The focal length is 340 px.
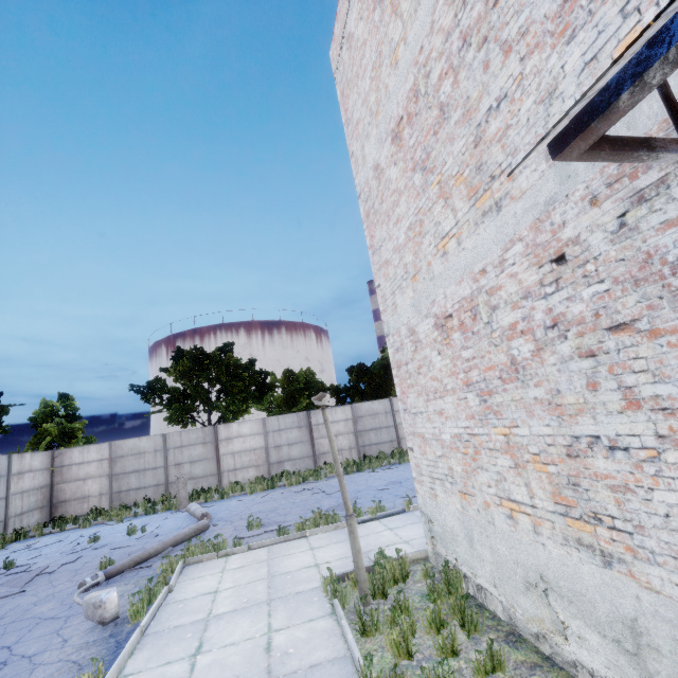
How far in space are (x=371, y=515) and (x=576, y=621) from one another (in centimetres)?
666

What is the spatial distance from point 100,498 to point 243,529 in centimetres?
1338

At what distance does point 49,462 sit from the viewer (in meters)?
18.6

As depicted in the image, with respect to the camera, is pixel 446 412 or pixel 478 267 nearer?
pixel 478 267

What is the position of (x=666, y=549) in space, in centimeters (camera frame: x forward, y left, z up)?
(246, -238, -153)

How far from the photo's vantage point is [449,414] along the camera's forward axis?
17.0 ft

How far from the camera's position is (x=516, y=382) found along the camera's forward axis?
12.3 feet

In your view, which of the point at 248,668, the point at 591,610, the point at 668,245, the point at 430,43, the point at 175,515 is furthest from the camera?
the point at 175,515

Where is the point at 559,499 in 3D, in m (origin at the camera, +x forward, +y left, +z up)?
(3.34, -2.18, -1.58)

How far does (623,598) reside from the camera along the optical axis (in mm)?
2818

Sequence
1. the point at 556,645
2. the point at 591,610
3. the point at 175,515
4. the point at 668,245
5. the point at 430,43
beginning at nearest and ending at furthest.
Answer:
the point at 668,245, the point at 591,610, the point at 556,645, the point at 430,43, the point at 175,515

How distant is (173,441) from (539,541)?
20834mm

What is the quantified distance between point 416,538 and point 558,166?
7607 millimetres

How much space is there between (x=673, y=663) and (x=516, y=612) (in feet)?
6.33

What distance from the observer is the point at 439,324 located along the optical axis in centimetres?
520

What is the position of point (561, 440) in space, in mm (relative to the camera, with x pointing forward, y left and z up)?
(3246, -2135, -969)

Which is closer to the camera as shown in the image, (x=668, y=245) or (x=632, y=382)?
(x=668, y=245)

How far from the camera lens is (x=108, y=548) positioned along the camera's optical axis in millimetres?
11133

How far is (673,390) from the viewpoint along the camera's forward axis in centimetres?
232

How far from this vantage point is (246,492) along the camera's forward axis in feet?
55.9

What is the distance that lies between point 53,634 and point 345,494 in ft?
19.3

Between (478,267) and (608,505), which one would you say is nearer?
(608,505)

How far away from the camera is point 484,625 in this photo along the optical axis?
417cm
